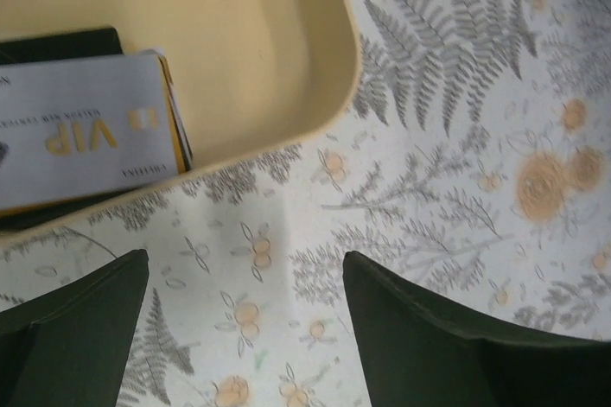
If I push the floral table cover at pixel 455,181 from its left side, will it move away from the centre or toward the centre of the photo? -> away from the centre
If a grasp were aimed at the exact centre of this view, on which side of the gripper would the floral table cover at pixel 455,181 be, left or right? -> right
